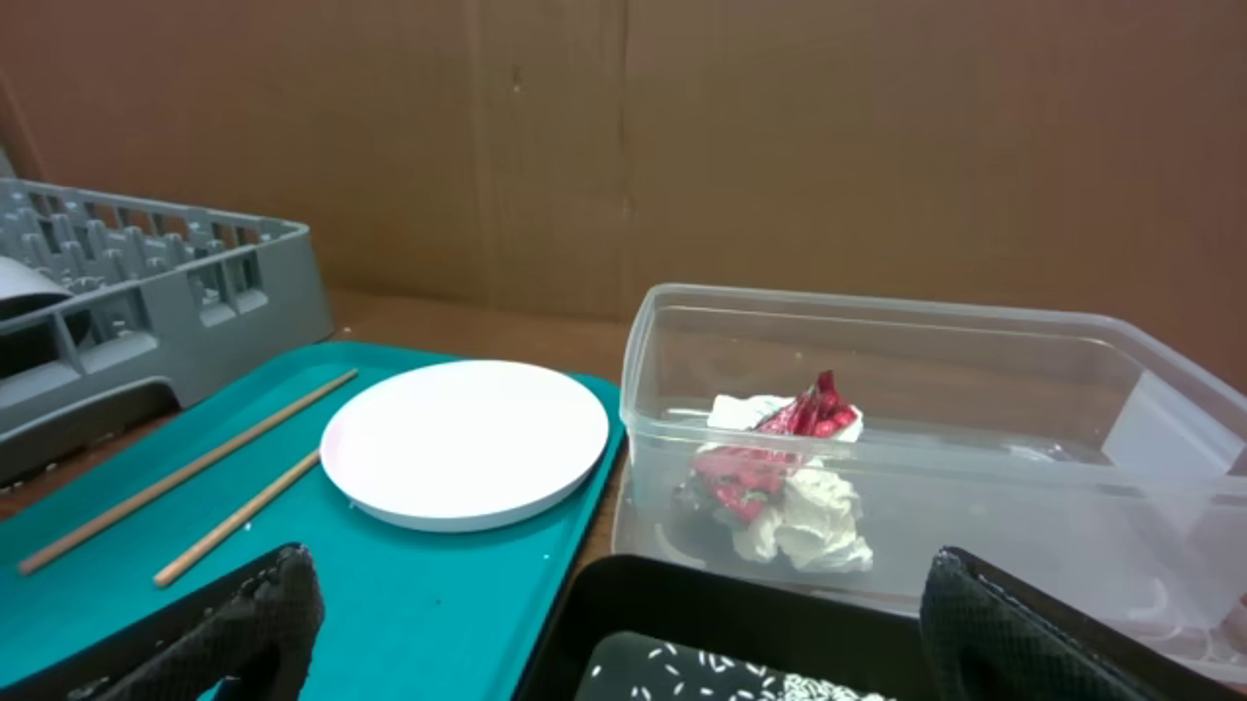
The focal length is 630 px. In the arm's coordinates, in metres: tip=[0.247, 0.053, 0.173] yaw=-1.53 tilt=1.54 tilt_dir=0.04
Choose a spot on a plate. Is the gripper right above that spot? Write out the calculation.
Plate: at (464, 441)
Spot straight below the gripper: below the image
Error right in the image: about -0.101 m
Error up in the image: about 0.291 m
Image right, in the arm's axes = (cos(yaw), sin(yaw)) = (cos(-1.53), sin(-1.53)) = (0.041, -0.999)
Image up, in the arm's axes = (-sin(yaw), cos(yaw)) = (0.999, 0.041)
Move = error right * image right + error up * image up = -0.101 * (0.041, -0.999) + 0.291 * (0.999, 0.041) = (0.287, 0.113) m
New position = tip + move = (0.247, 0.053) + (0.287, 0.113) = (0.534, 0.166) m
Length of the move = sqrt(0.287^2 + 0.113^2) = 0.308 m
Lined up (within 0.02 m)? 0.308 >= 0.02, so no
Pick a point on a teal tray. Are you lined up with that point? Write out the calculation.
Teal tray: at (439, 596)
Spot straight below the gripper: below the image
Error right in the image: about -0.086 m
Error up in the image: about 0.161 m
Image right, in the arm's axes = (cos(yaw), sin(yaw)) = (cos(-1.53), sin(-1.53)) = (0.041, -0.999)
Image up, in the arm's axes = (-sin(yaw), cos(yaw)) = (0.999, 0.041)
Move = error right * image right + error up * image up = -0.086 * (0.041, -0.999) + 0.161 * (0.999, 0.041) = (0.157, 0.093) m
New position = tip + move = (0.247, 0.053) + (0.157, 0.093) = (0.404, 0.146) m
Length of the move = sqrt(0.157^2 + 0.093^2) = 0.182 m
Lined up (within 0.02 m)? 0.182 >= 0.02, so no
